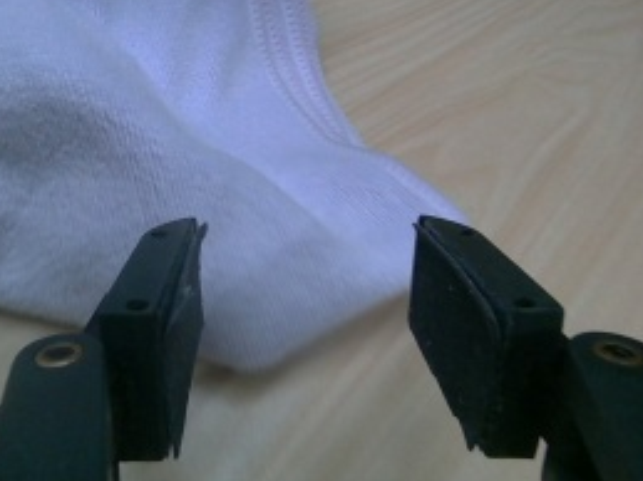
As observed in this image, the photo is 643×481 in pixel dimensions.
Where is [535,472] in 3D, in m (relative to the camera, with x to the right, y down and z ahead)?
(0.057, 0.062, 0.154)

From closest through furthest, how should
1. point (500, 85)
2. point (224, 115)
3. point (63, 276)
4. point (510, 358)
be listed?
1. point (510, 358)
2. point (63, 276)
3. point (224, 115)
4. point (500, 85)

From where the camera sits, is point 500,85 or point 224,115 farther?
point 500,85

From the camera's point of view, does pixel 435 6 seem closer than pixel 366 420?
No

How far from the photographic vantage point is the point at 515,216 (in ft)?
0.682

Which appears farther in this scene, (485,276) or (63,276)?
(63,276)

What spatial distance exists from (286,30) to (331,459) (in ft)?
0.505

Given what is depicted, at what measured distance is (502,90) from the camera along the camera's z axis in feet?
0.834

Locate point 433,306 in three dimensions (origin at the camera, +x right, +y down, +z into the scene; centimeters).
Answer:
(1.9, 1.1, 9.6)

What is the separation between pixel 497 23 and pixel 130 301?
10.83 inches

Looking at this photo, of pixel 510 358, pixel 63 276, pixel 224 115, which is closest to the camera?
pixel 510 358

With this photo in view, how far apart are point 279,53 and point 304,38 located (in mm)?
12

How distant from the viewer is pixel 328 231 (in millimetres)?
148

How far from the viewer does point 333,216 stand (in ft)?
0.544

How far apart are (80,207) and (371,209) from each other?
0.086 m

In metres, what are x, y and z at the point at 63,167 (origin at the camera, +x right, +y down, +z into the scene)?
(-0.066, -0.019, 0.130)

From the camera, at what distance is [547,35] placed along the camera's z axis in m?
0.296

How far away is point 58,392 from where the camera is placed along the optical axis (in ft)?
0.195

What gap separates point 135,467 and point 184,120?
0.109 meters

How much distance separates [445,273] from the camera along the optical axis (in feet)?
0.297

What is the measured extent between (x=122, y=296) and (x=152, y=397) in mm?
15

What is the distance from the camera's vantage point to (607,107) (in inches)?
10.68

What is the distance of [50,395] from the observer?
2.31 inches
